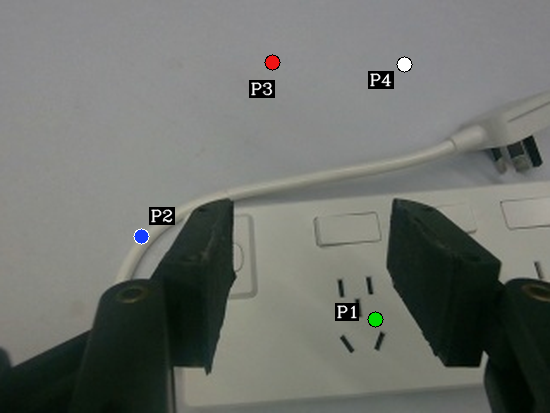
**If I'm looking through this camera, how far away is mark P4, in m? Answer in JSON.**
{"result_m": 0.234}

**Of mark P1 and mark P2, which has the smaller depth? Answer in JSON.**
{"result": "mark P1"}

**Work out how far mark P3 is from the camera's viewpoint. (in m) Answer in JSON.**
{"result_m": 0.240}

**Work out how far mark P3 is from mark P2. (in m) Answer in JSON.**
{"result_m": 0.135}

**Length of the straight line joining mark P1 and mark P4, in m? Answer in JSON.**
{"result_m": 0.161}

